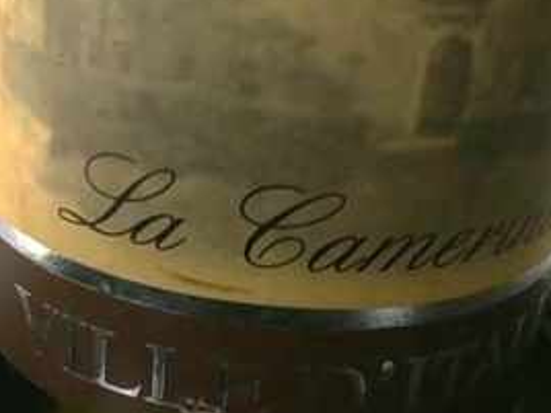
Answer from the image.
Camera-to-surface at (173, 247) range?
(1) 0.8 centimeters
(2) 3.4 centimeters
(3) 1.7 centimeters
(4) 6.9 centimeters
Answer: (4)
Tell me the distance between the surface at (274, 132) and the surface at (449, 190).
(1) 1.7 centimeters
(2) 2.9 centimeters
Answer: (1)
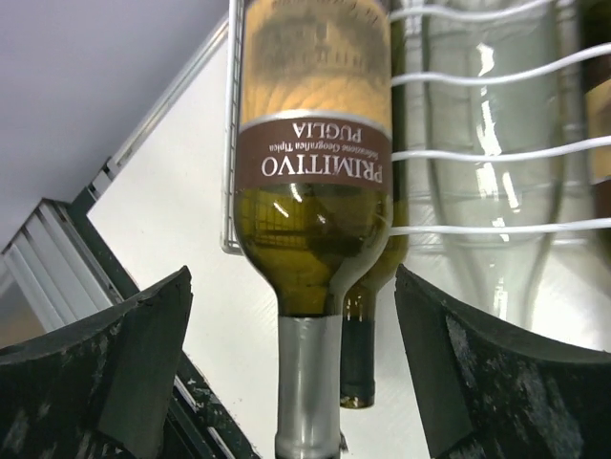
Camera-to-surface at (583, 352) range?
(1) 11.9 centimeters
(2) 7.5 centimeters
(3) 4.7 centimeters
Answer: (2)
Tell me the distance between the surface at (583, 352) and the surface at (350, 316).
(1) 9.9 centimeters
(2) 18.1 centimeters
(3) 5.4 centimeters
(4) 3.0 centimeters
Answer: (2)
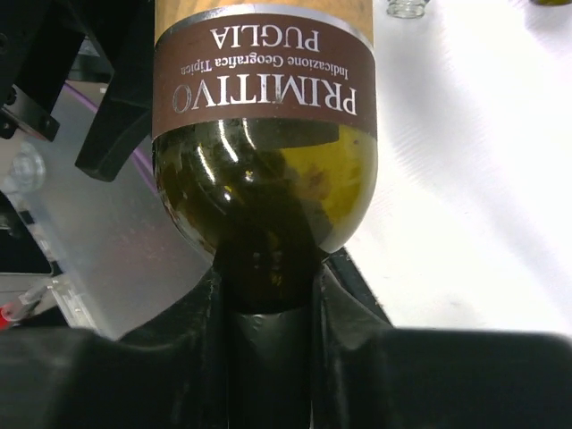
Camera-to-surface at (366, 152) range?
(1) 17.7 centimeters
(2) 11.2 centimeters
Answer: (2)
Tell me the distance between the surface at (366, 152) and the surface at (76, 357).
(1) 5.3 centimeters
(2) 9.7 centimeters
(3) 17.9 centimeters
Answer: (2)
